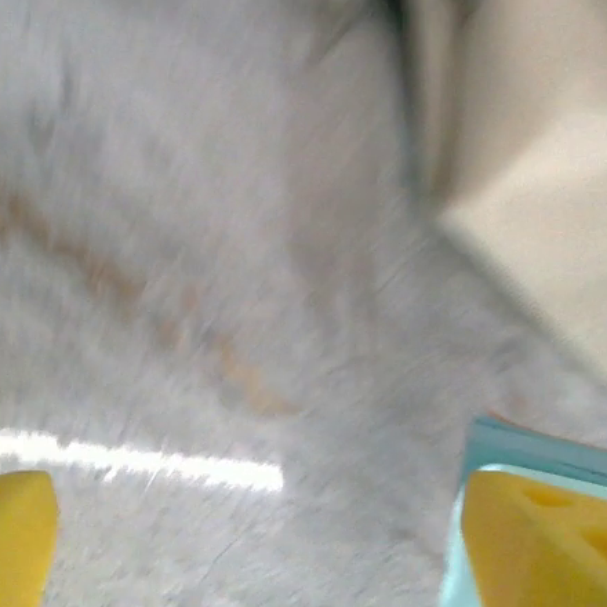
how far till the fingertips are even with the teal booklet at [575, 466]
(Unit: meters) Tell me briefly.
0.012m in the pointing direction.

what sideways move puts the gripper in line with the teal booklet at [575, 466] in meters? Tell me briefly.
0.062m right, more or less.

